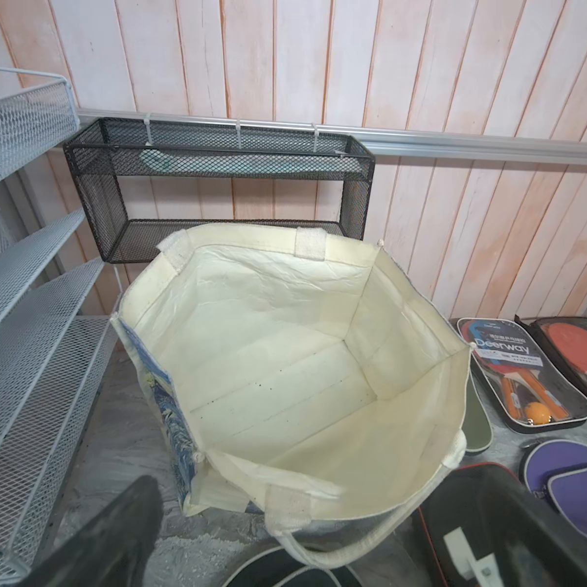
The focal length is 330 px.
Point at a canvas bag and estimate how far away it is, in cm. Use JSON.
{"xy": [299, 361], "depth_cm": 49.6}
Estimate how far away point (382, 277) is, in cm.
40.1
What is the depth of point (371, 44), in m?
0.455
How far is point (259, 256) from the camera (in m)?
0.379
